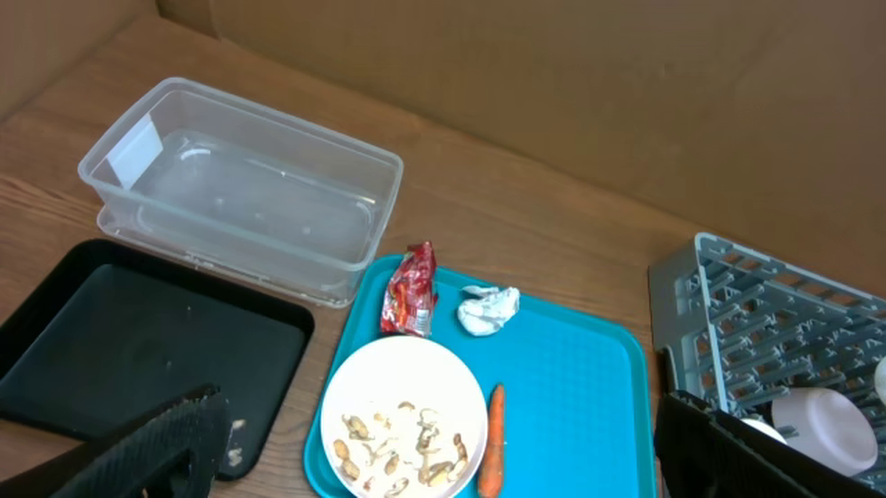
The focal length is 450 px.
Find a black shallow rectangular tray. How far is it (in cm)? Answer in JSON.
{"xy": [133, 329], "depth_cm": 47.7}
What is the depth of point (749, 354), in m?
0.651
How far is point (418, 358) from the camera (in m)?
0.538
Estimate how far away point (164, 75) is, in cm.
68.1
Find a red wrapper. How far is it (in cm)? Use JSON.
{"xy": [410, 298], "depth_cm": 57.0}
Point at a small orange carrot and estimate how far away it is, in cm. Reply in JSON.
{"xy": [496, 426], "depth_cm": 51.6}
